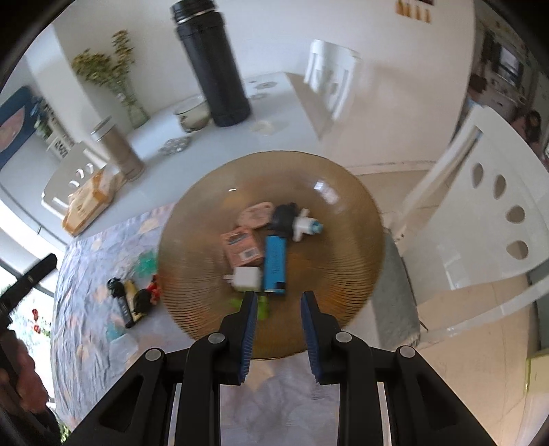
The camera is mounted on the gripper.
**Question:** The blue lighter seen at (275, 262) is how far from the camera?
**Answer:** I'd estimate 26.5 cm.

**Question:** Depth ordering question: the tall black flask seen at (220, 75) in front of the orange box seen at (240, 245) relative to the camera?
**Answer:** No.

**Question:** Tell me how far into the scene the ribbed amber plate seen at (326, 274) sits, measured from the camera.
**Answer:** Maybe 25.5 cm.

